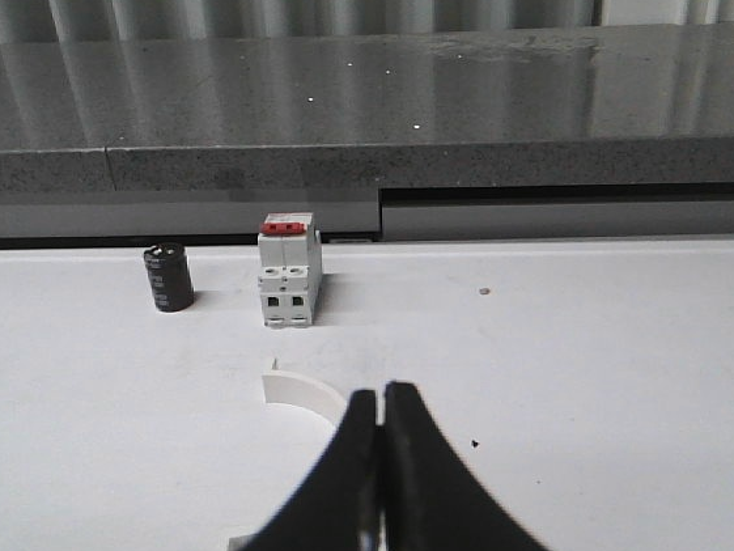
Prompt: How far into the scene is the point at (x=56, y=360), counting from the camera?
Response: 18.2 inches

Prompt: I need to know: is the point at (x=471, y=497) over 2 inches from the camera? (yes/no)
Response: yes

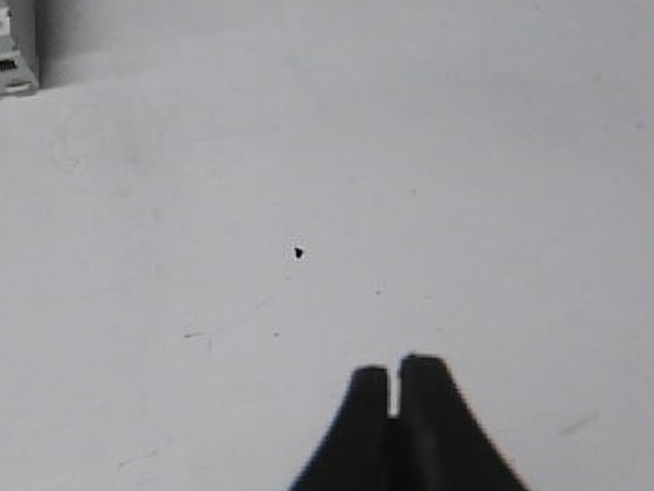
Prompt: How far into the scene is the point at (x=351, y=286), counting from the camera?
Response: 15.7 inches

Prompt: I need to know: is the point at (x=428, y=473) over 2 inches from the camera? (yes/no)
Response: yes

